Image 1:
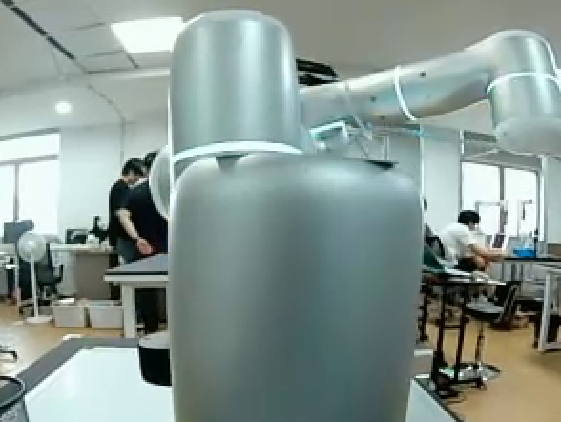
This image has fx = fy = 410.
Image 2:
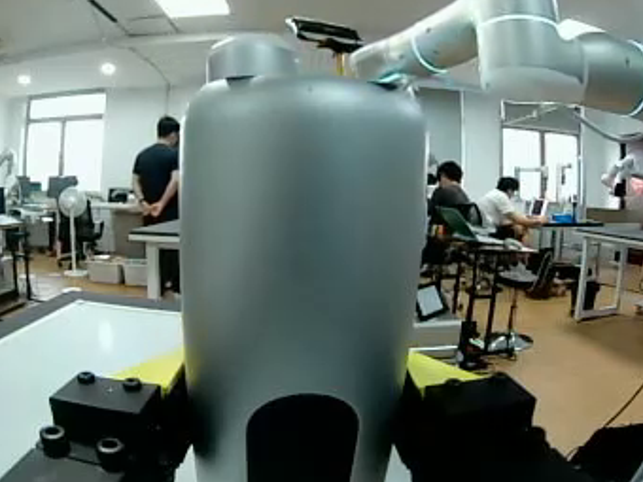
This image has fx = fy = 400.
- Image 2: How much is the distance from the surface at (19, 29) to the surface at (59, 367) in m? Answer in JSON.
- {"answer_m": 4.24}
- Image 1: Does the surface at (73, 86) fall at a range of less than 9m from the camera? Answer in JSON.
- {"answer": true}
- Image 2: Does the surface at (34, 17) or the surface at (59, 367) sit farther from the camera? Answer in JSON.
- {"answer": "surface at (34, 17)"}
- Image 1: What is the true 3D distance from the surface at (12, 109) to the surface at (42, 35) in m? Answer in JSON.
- {"answer_m": 1.96}
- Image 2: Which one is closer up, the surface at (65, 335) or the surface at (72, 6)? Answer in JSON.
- {"answer": "surface at (65, 335)"}
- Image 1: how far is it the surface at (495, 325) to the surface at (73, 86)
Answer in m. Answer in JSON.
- {"answer_m": 5.17}
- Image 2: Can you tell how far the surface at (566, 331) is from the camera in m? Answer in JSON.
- {"answer_m": 2.61}
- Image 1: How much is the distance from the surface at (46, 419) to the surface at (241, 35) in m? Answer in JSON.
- {"answer_m": 0.48}
